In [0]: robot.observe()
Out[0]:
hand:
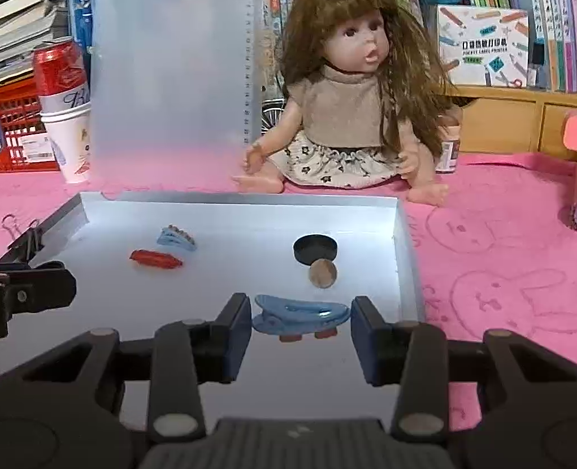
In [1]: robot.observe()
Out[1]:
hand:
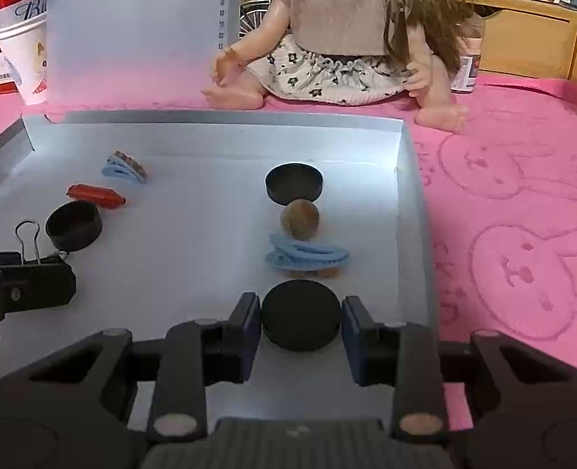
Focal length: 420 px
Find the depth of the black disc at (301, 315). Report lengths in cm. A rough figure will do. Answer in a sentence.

The range from the camera to the black disc at (301, 315) is 18 cm.

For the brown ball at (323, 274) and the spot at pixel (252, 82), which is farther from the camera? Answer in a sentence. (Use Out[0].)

Between the brown ball at (323, 274) and the spot at pixel (252, 82), the more distant from the lens is the spot at pixel (252, 82).

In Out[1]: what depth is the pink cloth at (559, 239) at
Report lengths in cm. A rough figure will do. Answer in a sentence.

The camera sees the pink cloth at (559, 239) at a depth of 21 cm.

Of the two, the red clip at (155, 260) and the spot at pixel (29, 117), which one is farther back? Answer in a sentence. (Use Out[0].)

Between the red clip at (155, 260) and the spot at pixel (29, 117), the one lying at greater depth is the spot at pixel (29, 117).

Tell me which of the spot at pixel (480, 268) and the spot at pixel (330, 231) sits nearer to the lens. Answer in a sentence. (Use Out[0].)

Comparing the spot at pixel (480, 268) and the spot at pixel (330, 231), the smaller distance from the camera belongs to the spot at pixel (480, 268).

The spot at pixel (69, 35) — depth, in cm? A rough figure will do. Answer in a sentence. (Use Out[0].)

As far as I can tell, the spot at pixel (69, 35) is 47 cm from the camera.

